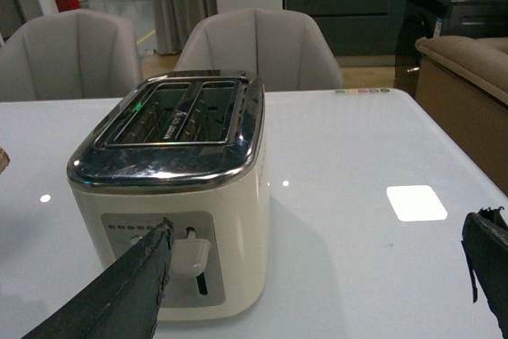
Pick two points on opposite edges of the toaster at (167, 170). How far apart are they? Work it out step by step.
Actual span ≈ 27.3 cm
Edge pixels: (162, 75), (176, 321)
Span in the image = √((176 − 162)² + (321 − 75)²) = 246 px
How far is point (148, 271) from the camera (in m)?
0.083
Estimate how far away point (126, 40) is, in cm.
101.2
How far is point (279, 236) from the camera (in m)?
0.459
